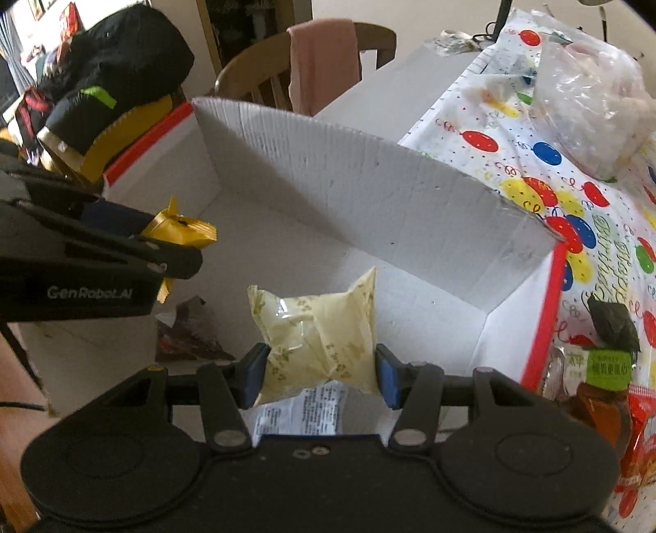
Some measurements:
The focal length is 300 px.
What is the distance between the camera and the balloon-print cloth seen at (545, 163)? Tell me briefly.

Around 12 inches.

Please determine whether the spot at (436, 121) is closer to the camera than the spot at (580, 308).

No.

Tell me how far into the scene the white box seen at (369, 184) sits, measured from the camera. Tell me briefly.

Approximately 7 inches.

